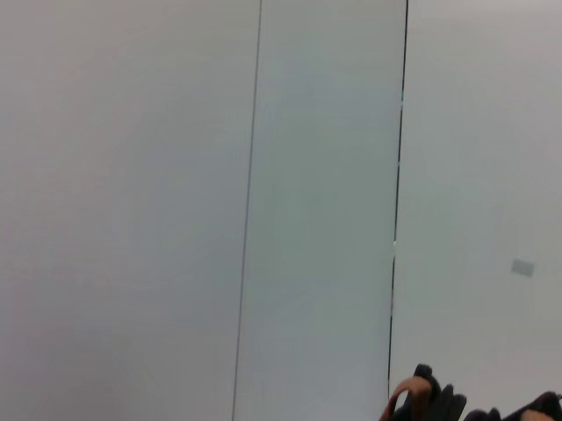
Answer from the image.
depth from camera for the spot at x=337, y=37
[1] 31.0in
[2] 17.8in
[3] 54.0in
[1] 31.0in
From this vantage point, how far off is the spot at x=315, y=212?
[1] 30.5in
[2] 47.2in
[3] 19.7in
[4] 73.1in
[1] 30.5in
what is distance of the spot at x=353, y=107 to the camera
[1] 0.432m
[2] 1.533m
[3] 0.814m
[3] 0.814m
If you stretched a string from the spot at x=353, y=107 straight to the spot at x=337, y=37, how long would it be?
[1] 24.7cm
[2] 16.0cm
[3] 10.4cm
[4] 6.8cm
[3] 10.4cm
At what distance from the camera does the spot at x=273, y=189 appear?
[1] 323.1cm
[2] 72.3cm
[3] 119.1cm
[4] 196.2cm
[2] 72.3cm
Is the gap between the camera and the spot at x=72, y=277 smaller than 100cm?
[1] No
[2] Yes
[2] Yes
